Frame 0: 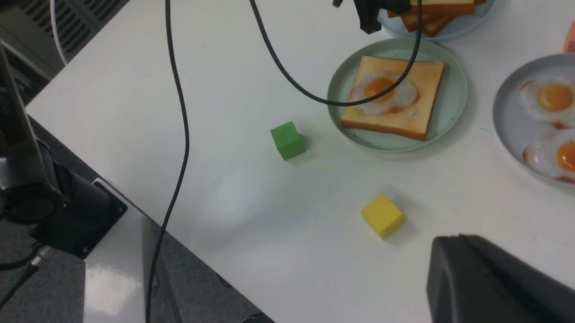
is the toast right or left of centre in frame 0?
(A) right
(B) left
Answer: (A) right
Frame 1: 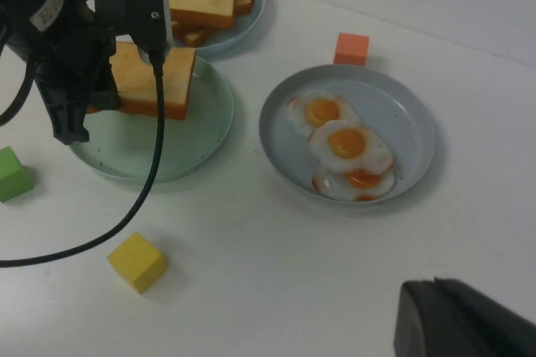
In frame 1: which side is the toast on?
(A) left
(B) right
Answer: (A) left
